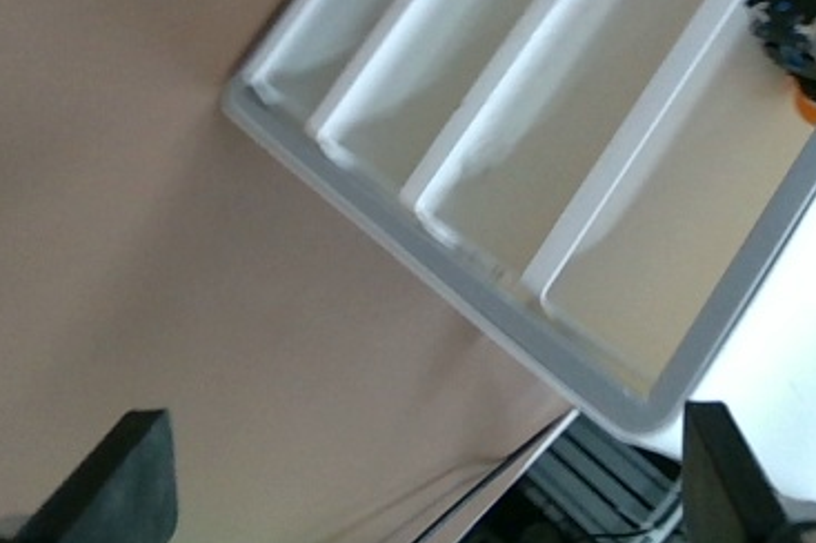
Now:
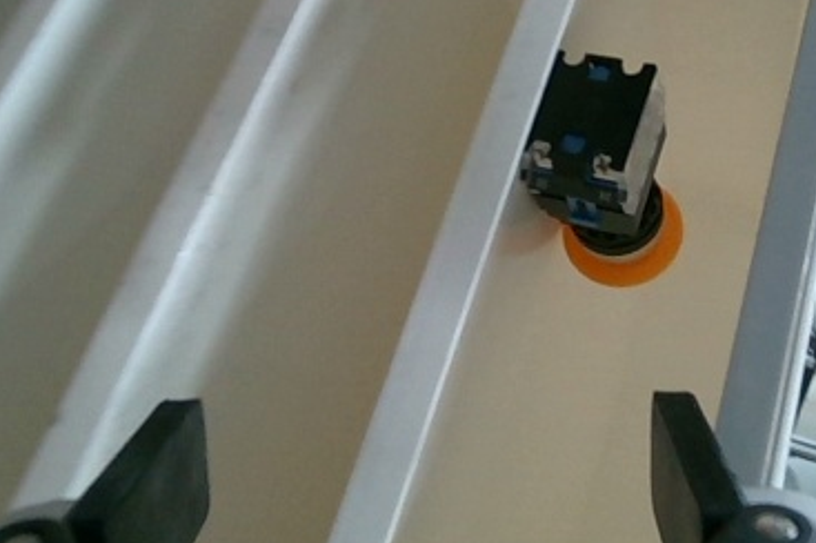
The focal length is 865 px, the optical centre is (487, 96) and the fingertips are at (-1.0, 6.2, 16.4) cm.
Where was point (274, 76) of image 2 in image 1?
out of view
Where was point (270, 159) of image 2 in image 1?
out of view
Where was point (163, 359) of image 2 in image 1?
[517, 97]
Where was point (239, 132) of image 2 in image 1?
out of view
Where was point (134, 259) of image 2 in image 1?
[509, 37]
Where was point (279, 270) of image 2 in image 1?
[592, 67]
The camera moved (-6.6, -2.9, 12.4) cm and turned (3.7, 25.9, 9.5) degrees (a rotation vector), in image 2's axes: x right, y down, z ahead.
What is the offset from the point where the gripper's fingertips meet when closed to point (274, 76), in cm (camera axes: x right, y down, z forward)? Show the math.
Same point in image 1: out of view, so can't triangulate
Depth ≈ 21.6 cm
Right of the camera = (x − centre x) × depth / focal length = (274 − 487) × 21.6 / 865 = -5.3 cm
Down from the camera = (y − centre y) × depth / focal length = (76 − 96) × 21.6 / 865 = -0.5 cm
From the fingertips = (right, down, depth) − fingertips = (-5.3, -0.5, 21.6) − (-1.0, 6.2, 16.4) = (-4.3, -6.7, 5.2) cm
Would the fingertips close on that exact spot? no
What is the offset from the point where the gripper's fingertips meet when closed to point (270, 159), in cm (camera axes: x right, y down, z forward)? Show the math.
Same point in image 1: out of view, so can't triangulate
Depth ≈ 22.2 cm
Right of the camera = (x − centre x) × depth / focal length = (270 − 487) × 22.2 / 865 = -5.6 cm
Down from the camera = (y − centre y) × depth / focal length = (159 − 96) × 22.2 / 865 = 1.6 cm
From the fingertips = (right, down, depth) − fingertips = (-5.6, 1.6, 22.2) − (-1.0, 6.2, 16.4) = (-4.6, -4.6, 5.8) cm
Would the fingertips close on that exact spot? no
